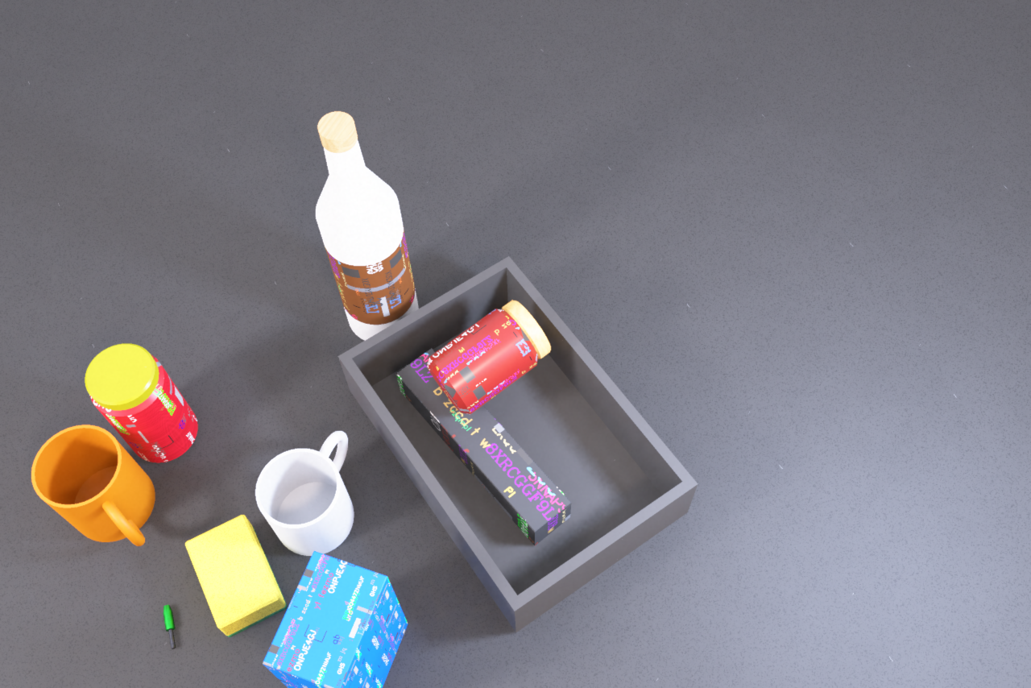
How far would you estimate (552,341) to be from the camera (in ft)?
3.467

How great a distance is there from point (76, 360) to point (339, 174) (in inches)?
16.09

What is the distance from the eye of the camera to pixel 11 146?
124.3 centimetres

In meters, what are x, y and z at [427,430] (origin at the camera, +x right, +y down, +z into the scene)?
(-0.088, 0.087, 1.053)

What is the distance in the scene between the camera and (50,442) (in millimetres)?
954

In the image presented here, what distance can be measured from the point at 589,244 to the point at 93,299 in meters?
0.543

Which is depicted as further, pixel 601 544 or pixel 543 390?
pixel 543 390

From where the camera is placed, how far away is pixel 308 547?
0.973 m

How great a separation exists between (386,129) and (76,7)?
46.1cm

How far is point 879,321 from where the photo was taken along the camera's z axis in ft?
3.632

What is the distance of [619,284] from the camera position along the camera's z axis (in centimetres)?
113.5

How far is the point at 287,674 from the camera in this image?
805 millimetres

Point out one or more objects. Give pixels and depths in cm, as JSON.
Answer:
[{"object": "jar", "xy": [141, 402], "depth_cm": 94.1}, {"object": "bottle", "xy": [362, 234], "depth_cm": 93.7}]

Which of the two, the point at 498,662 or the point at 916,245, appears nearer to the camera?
the point at 498,662

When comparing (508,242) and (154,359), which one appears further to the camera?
(508,242)

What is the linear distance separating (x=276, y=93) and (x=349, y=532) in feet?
1.870

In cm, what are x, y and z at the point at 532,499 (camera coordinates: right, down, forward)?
(1.6, 14.4, 97.2)

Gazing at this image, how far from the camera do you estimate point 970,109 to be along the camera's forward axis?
1243mm
